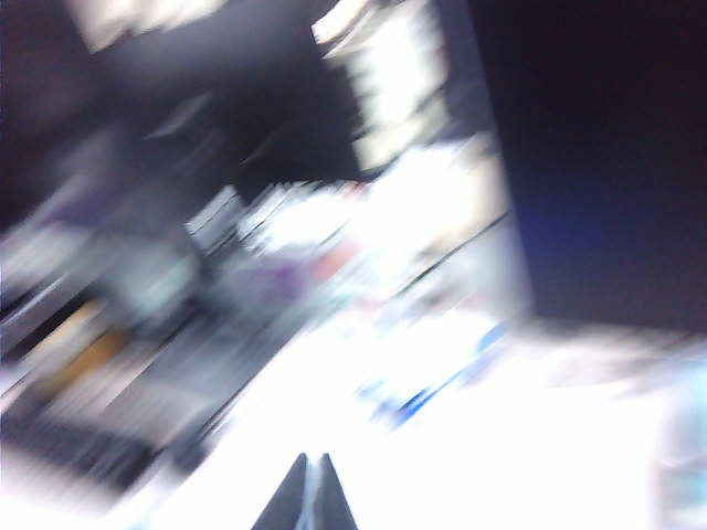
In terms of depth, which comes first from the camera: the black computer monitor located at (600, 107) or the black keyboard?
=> black computer monitor
